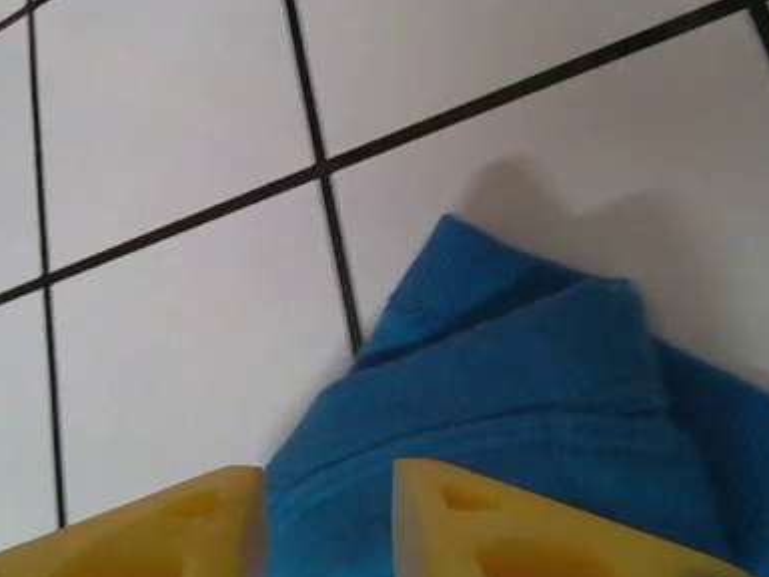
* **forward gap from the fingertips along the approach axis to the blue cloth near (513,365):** 5.2cm
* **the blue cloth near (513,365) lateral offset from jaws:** Right 3.6cm
